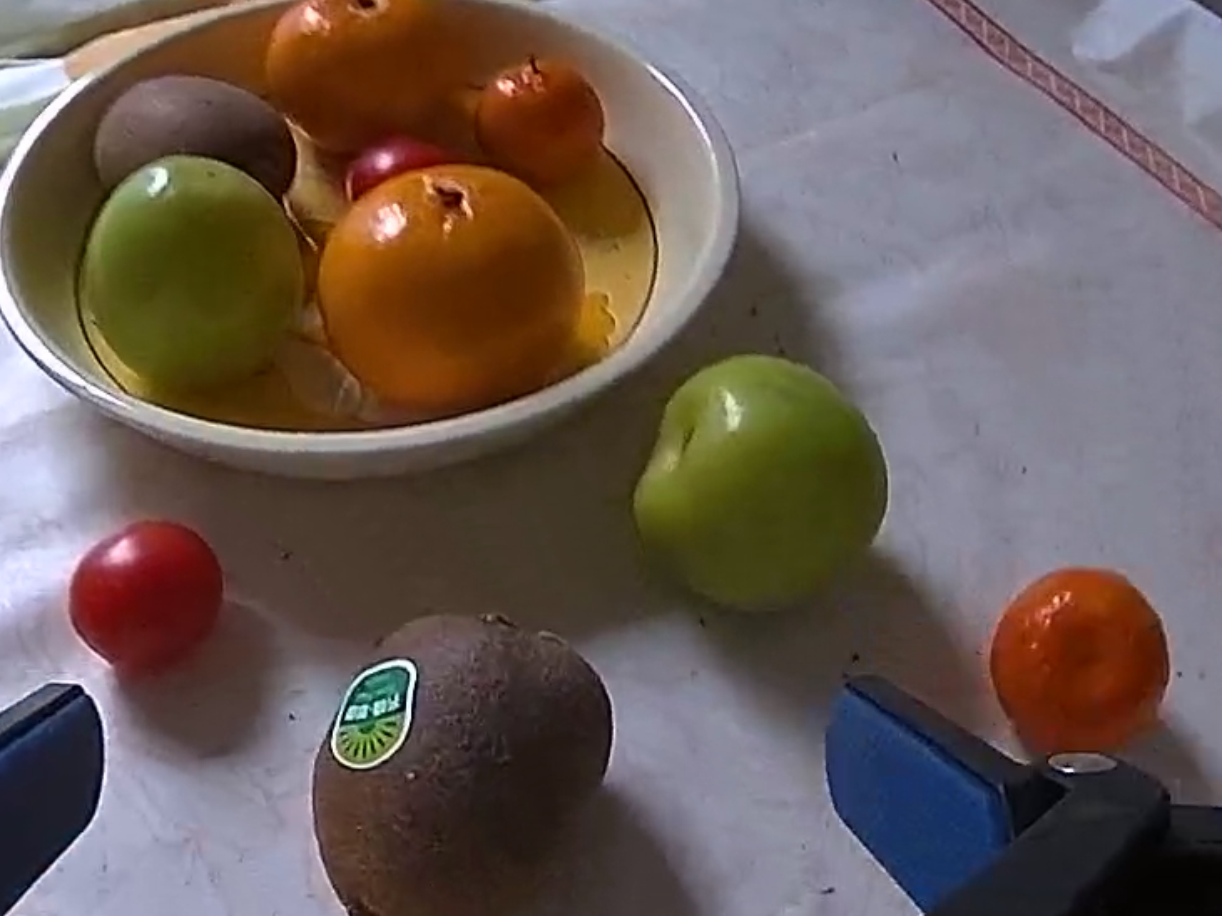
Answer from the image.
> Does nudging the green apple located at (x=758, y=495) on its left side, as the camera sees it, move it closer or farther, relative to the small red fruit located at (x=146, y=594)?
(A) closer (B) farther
B
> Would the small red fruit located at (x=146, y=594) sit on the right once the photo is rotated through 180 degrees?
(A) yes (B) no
A
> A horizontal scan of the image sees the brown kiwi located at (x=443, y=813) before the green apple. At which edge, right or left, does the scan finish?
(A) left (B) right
B
